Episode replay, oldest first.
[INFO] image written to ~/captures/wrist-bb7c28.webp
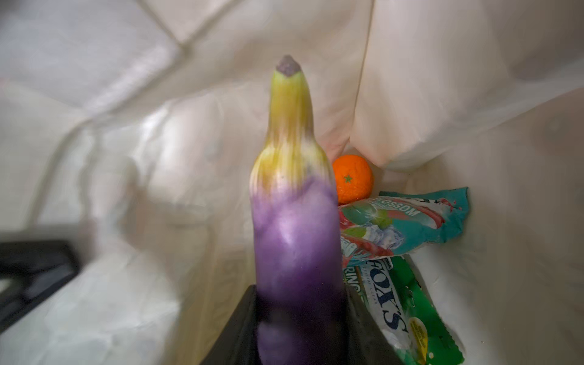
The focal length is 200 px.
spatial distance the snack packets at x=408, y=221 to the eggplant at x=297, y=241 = 0.142 m
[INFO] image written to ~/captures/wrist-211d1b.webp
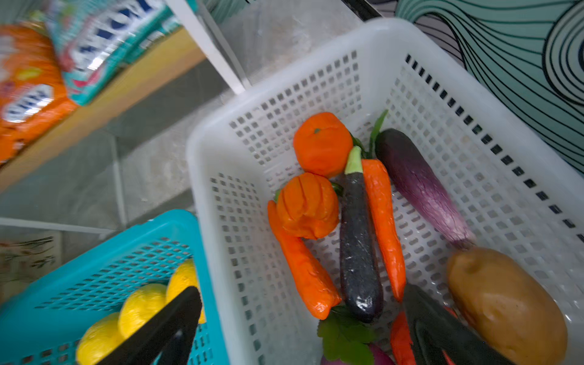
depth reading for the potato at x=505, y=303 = 0.159 m
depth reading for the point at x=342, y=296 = 0.206 m
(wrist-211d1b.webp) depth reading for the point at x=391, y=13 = 0.398 m
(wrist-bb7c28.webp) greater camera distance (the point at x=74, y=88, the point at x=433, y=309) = the point at x=433, y=309
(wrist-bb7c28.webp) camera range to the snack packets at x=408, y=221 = 0.178 m
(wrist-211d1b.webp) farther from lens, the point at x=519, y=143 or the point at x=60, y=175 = the point at x=60, y=175
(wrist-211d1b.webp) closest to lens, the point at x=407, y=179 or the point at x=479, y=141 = the point at x=479, y=141
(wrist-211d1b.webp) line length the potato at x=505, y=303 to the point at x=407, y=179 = 0.118 m
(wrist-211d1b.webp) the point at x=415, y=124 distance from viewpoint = 0.231 m
